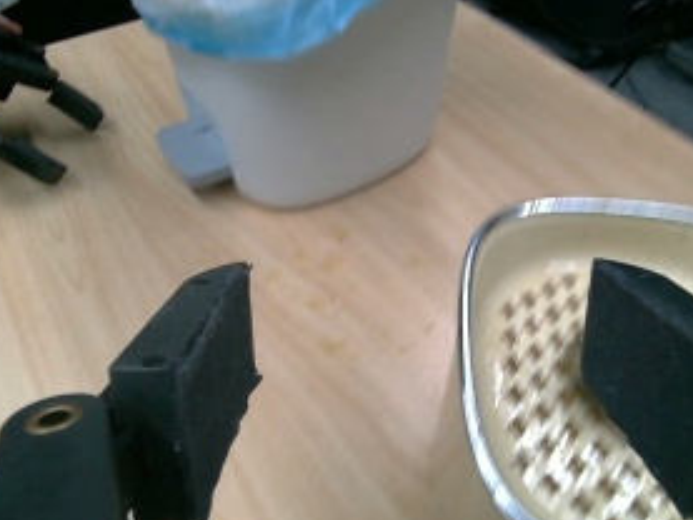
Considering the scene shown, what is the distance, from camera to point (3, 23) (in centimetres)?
40.5

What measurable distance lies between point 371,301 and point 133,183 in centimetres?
21.0

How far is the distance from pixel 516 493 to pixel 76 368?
268 millimetres

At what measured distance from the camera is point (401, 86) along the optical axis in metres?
0.37

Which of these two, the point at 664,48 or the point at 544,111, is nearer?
the point at 544,111

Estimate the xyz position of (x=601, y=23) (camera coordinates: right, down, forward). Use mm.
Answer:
(780, -722, 1612)

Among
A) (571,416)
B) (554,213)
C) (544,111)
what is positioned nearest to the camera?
(571,416)

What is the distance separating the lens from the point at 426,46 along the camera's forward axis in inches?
14.12

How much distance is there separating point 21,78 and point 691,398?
0.48m

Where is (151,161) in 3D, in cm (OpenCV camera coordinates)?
(-15.4, -7.9, 43.9)

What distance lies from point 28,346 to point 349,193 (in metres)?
0.23

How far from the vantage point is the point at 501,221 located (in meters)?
0.22

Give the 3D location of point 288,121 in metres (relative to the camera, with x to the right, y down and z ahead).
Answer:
(-0.035, -0.086, 0.339)

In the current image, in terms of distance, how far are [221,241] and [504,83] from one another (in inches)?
12.02

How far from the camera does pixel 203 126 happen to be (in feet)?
1.36

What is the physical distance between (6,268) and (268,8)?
256 mm

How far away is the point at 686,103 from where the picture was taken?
161.8cm

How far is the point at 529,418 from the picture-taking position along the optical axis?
19.2cm

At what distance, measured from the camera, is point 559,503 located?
0.574 feet

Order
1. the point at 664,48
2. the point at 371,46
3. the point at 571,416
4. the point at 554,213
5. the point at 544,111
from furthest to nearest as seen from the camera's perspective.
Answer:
the point at 664,48 → the point at 544,111 → the point at 371,46 → the point at 554,213 → the point at 571,416

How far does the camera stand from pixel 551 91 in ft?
1.63

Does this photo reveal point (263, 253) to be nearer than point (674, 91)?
Yes

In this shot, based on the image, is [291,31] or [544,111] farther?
[544,111]
